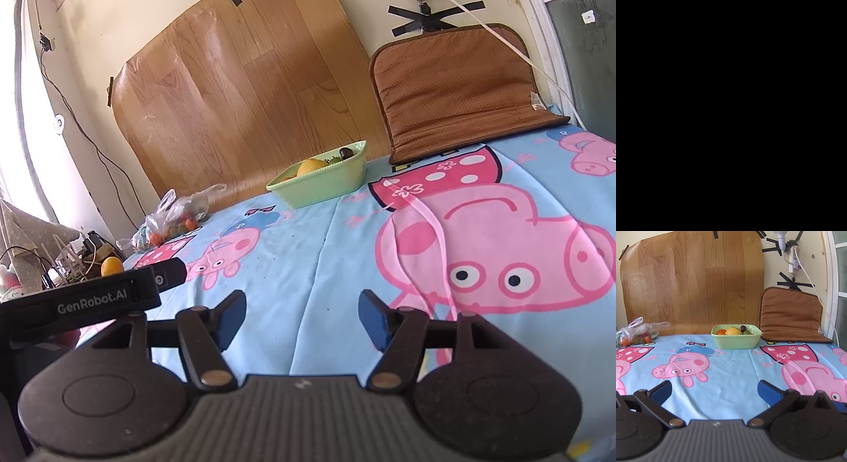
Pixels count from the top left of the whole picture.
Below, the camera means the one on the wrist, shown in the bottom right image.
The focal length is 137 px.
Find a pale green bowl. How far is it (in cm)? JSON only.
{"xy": [736, 339], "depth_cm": 42.2}
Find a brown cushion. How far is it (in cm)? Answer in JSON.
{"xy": [789, 317], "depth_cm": 59.1}
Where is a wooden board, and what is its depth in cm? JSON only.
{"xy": [693, 284], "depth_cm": 57.1}
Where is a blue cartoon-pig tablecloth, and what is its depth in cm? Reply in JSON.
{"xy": [731, 370], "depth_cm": 33.6}
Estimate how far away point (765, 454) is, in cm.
3.5
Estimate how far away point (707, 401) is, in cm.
24.8
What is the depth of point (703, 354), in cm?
42.4
